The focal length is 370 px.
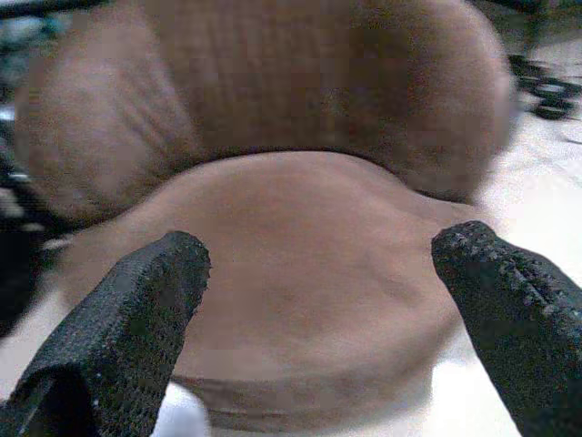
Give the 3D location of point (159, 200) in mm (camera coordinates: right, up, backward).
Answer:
(-255, 32, -751)

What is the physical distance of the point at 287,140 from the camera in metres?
0.836

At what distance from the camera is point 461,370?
0.793m

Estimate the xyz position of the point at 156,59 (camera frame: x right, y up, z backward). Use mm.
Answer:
(-259, 314, -745)

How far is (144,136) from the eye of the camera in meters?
0.757

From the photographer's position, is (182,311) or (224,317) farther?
(224,317)

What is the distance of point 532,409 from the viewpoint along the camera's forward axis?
68 millimetres

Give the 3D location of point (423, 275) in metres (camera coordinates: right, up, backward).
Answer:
(0.197, -0.085, -0.534)

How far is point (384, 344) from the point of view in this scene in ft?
1.621

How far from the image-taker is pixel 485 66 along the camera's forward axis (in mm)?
556

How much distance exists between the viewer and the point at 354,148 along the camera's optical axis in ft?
2.639

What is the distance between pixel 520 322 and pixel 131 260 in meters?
0.078

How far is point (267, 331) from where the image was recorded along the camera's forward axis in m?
0.493

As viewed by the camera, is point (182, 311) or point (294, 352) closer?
point (182, 311)

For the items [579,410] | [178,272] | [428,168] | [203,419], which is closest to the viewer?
[579,410]

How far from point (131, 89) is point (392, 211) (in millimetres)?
546

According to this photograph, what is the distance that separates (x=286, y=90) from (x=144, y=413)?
771 millimetres

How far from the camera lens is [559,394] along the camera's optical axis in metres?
0.062

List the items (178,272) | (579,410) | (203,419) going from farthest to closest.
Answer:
1. (203,419)
2. (178,272)
3. (579,410)

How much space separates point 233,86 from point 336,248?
0.430m

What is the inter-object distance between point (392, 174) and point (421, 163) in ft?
0.303

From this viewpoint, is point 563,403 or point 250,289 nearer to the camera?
point 563,403

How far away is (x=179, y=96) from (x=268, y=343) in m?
0.544
